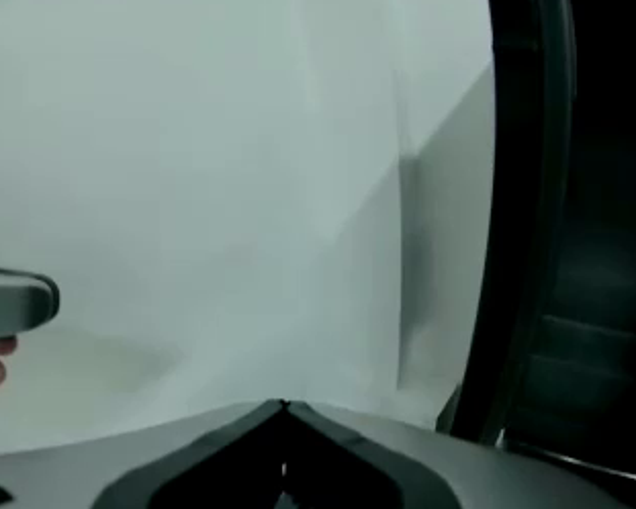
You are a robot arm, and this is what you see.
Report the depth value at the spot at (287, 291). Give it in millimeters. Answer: I'd say 544 millimeters.
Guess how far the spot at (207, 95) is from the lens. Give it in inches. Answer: 14.3 inches from the camera.
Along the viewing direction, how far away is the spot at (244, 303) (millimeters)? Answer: It's 474 millimeters away.
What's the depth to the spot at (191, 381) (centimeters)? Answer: Approximately 42.0 centimeters.
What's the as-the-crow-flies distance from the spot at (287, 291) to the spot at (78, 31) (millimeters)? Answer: Straight line: 479 millimeters.
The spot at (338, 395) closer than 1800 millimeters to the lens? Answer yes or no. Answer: yes
